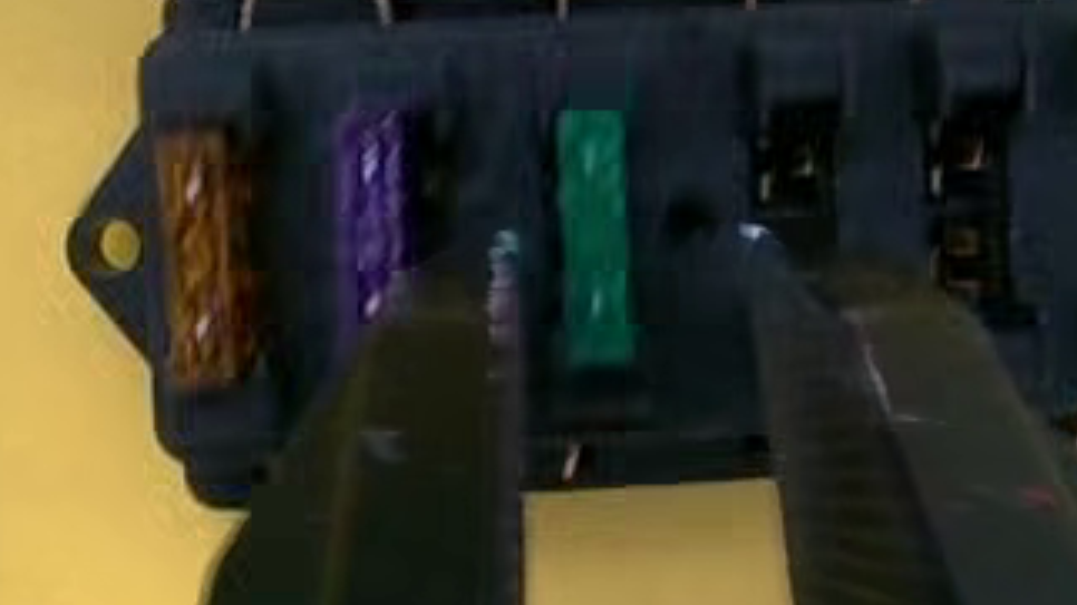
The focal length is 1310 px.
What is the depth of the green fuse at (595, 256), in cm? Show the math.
Physical span ≈ 2.2 cm
Endpoints: (586, 110), (603, 367)
Span in pixels = √((603 − 586)² + (367 − 110)²) = 258 px
Depth = focal length × physical span ÷ span in pixels = 1310 × 2.2 ÷ 258 = 11.2 cm
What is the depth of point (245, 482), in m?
0.121
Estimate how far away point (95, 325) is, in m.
0.134
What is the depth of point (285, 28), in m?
0.118
